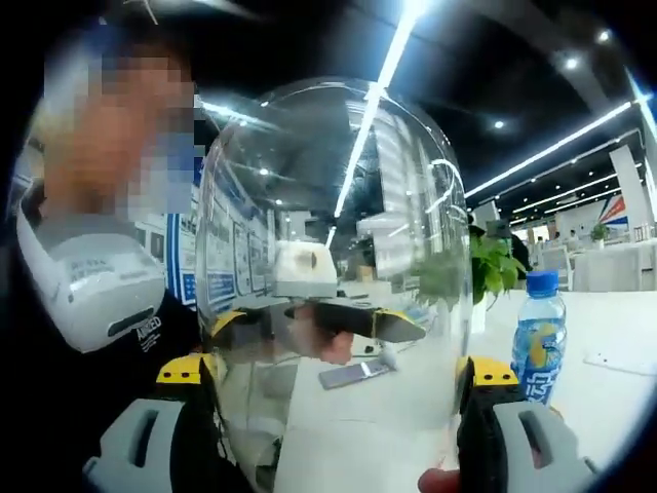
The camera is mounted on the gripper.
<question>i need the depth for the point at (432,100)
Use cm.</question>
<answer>It's 196.7 cm away.</answer>
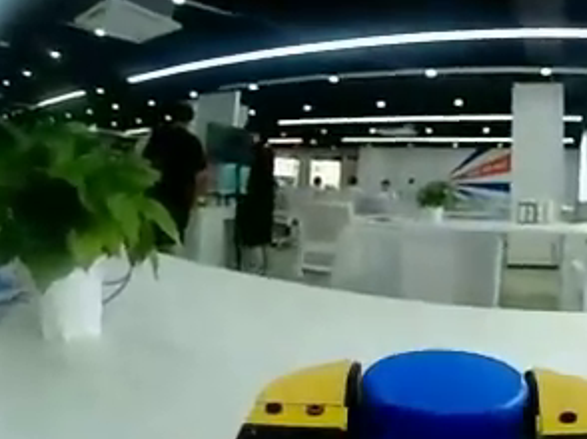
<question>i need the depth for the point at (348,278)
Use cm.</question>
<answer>It's 112.7 cm away.</answer>
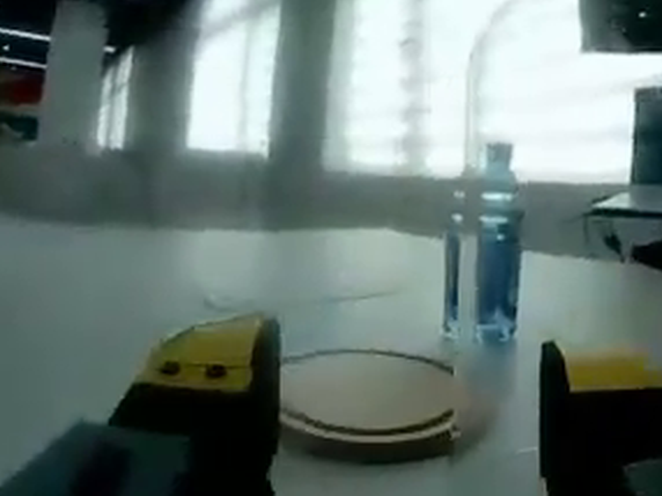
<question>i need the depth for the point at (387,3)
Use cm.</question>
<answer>It's 209.9 cm away.</answer>
